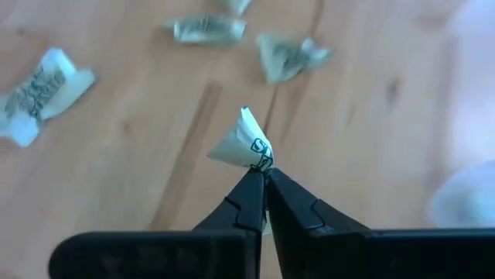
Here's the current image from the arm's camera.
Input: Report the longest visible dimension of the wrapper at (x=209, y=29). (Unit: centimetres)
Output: 5.2
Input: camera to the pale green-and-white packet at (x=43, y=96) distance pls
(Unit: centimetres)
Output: 13.7
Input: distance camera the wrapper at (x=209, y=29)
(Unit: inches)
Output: 6.4
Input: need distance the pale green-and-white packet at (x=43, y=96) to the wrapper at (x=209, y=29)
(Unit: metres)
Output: 0.103
